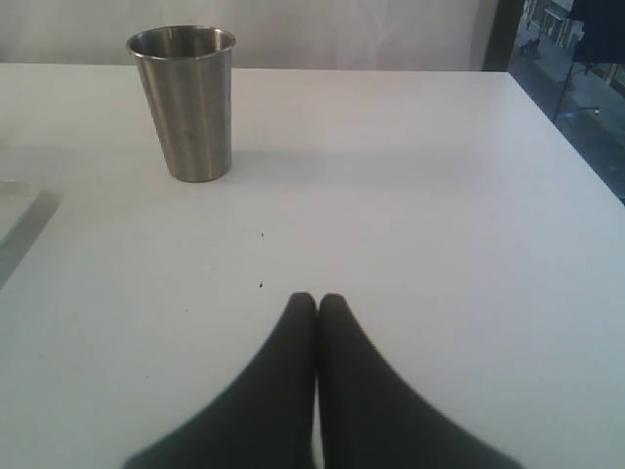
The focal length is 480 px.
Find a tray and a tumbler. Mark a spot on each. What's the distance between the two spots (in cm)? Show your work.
Tray: at (16, 230), depth ≈ 40.0 cm
Tumbler: at (187, 102), depth ≈ 39.8 cm
Difference across the image ≈ 17.5 cm
Depth difference = 40.0 - 39.8 = 0.2 cm
Straight-line distance = sqrt(difference across the image^2 + depth difference^2) = sqrt(17.5^2 + 0.2^2) = 17.5 cm
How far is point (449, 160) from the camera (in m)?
0.495
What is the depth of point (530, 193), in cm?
44.4
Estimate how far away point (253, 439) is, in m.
0.061
